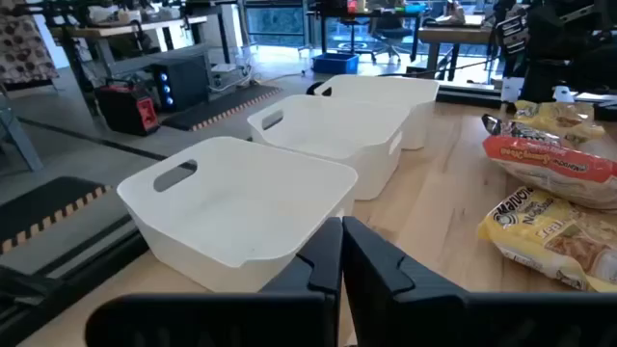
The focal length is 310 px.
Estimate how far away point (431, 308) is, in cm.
4.3
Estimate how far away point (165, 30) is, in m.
3.505
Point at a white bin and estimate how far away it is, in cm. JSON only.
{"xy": [228, 225], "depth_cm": 34.8}
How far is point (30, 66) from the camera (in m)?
3.901
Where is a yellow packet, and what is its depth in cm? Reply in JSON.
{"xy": [555, 239], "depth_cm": 25.8}
